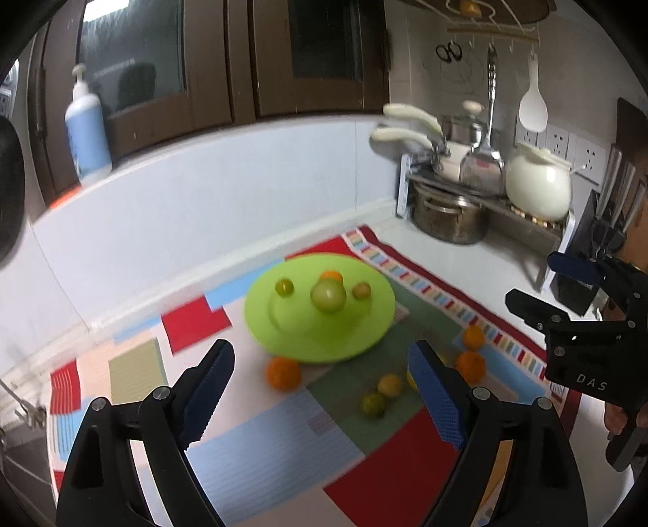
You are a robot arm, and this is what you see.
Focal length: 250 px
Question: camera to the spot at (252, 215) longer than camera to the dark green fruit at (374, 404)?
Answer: yes

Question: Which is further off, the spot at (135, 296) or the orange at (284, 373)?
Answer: spot at (135, 296)

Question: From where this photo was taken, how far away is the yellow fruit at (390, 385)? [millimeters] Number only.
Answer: 241

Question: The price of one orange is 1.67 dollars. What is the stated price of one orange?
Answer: 1.67 dollars

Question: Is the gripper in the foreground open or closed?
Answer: It is open.

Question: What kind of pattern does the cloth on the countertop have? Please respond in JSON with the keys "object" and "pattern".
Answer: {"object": "cloth", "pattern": "multicoloured patchwork"}

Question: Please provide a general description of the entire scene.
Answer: The photo shows a kitchen corner with a light countertop, white wall panels and dark wooden cabinets. A green plate holding several pieces of fruit rests on a colourful patchwork cloth, with more fruit scattered around it. Pots and hanging utensils are visible in the background, and black gripper jaws extend into the foreground.

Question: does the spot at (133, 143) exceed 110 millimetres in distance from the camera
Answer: yes

